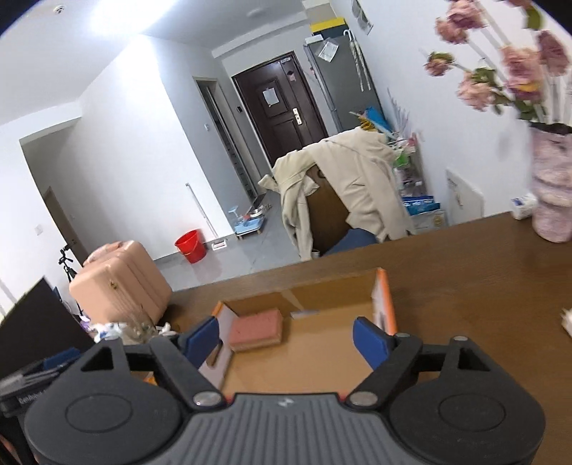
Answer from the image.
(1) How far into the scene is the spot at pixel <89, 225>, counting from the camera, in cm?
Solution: about 323.6 cm
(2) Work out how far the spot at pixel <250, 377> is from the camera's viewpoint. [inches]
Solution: about 16.9 in
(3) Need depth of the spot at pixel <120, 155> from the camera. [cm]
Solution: about 256.6 cm
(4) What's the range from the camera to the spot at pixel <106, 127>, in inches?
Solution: about 93.5 in
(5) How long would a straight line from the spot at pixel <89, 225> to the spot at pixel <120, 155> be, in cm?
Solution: about 142.6 cm
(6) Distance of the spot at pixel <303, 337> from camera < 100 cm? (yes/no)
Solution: yes
